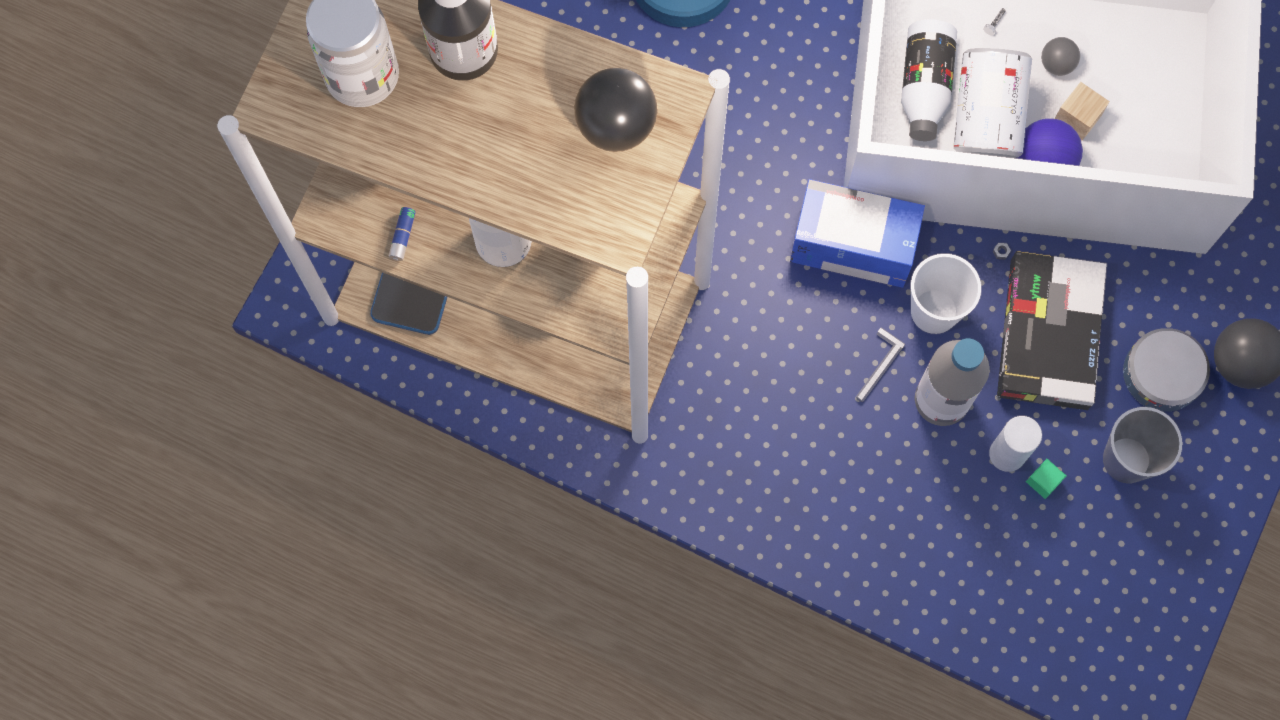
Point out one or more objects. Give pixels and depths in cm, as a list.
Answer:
- cup (943, 292): 206.8 cm

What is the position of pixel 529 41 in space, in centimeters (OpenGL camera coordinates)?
(-9.2, 26.4, -157.9)

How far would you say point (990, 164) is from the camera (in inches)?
76.04

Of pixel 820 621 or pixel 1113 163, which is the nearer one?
pixel 1113 163

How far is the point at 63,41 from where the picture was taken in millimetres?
3079

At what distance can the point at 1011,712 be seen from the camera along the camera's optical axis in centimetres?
277.5

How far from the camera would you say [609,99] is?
1.492m

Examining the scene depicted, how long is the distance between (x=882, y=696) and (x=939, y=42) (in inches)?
42.80

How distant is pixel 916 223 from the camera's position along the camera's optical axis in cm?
201.5

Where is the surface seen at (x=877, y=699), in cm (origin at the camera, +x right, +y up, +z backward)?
(34.7, -49.5, -278.1)

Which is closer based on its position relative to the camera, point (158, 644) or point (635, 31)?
point (635, 31)

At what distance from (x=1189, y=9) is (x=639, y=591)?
46.33 inches

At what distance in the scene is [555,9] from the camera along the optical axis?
216.8cm

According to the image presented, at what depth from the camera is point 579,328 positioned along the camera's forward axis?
5.845ft

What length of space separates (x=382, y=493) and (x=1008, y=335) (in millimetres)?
1172

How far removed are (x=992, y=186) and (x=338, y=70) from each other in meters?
0.776

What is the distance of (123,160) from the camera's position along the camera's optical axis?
3021 mm
